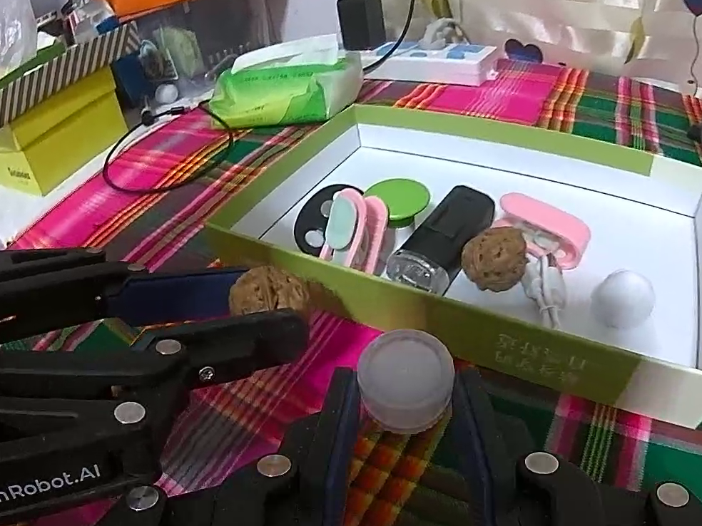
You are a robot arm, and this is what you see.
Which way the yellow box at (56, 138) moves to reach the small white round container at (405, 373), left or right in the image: right.
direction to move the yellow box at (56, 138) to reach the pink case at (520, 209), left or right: right
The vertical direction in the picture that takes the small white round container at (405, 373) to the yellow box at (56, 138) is up.
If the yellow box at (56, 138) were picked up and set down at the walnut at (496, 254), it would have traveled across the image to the right.
